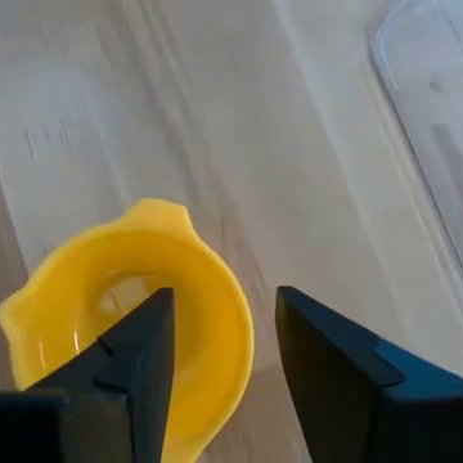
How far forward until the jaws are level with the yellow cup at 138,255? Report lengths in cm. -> 4.3 centimetres
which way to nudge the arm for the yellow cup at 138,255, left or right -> left
